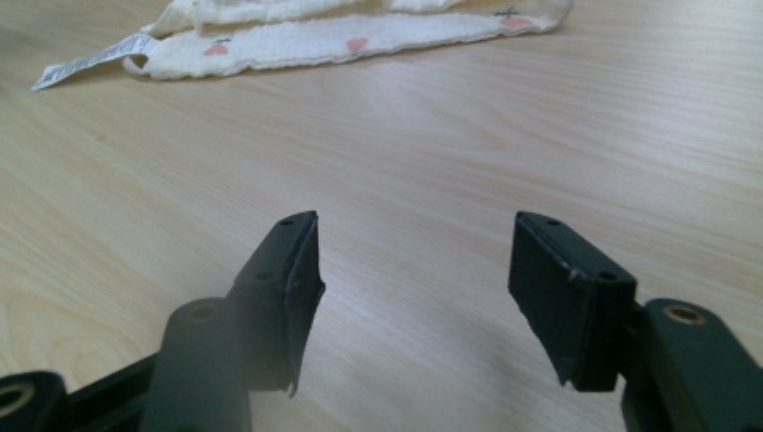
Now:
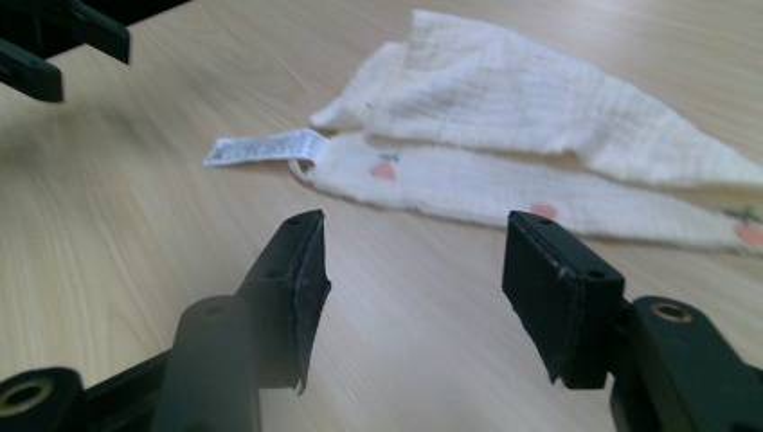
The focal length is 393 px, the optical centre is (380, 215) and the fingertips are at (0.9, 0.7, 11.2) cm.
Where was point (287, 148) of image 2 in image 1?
[117, 51]
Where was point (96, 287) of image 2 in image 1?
out of view
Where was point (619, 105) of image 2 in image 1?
out of view
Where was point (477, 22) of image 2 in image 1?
out of view
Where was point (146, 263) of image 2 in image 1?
out of view
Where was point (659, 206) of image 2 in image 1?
[448, 20]
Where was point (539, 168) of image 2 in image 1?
[352, 17]
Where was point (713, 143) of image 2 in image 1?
out of view
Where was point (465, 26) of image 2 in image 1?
out of view
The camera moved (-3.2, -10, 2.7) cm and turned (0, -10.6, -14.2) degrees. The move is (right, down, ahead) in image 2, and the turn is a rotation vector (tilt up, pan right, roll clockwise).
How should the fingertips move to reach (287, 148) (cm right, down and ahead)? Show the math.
Match in image 1: (117, 51)
Lens distortion: small
With the camera's turn undone = (117, 51) rotated by (0, 10.6, 14.2) degrees = (253, 19)
Disparity in y = 19 - 148 = -129 px
Pixels from centre = 19 - 215 = -196 px
Depth = (focal length * move down - pixels from centre * move ahead) / disparity = (393 * (-10) - (-196) * 2.7) / (-129) = (-3930 - (-529.2)) / (-129) = -3400.8 / (-129) = 26.4 cm
Right of the camera = (x - centre x) * depth / focal length = (287 - 380) * 26.4 / 393 = -6.2 cm
Down from the camera = (y - centre y) * depth / focal length = (148 - 215) * 26.4 / 393 = -4.5 cm
From the fingertips = (right, down, depth) - fingertips = (-6.2, -4.5, 26.4) - (0.9, 0.7, 11.2) = (-7.1, -5.2, 15.2) cm
Would closing now pinch that exact spot? no
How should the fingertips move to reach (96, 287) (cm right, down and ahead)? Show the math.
Match in image 1: out of view, so can't triangulate
Depth by eye ≈ 22.1 cm
Right of the camera ≈ -16.2 cm
Down from the camera ≈ 4.1 cm
From the fingertips = (right, down, depth) - fingertips = (-16.2, 4.1, 22.1) - (0.9, 0.7, 11.2) = (-17.1, 3.4, 10.9) cm
Would closing now pinch that exact spot? no
